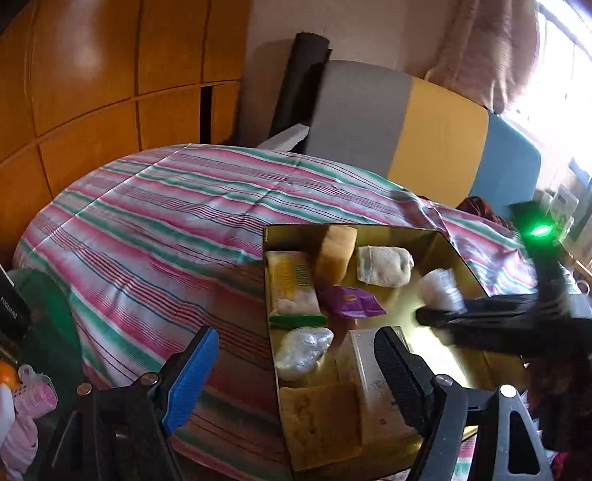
I want to know how far the point at x=103, y=357 is from the camera.
1. 0.355 m 2. 0.172 m
2.
Distance of the point at x=214, y=132 from the lens?
1. 0.409 m 2. 0.665 m 3. 1.083 m
3.
At what distance from the camera does the point at x=199, y=141 appear?
1. 1.056 m 2. 0.546 m 3. 0.283 m 4. 0.146 m
1.
How far is the point at x=436, y=164 from where the picture was taken?
1. 2.450 m 2. 0.871 m 3. 1.461 m
2.
Camera distance of the point at x=96, y=244?
1. 1.338 m 2. 2.869 m 3. 0.291 m 4. 0.624 m
3.
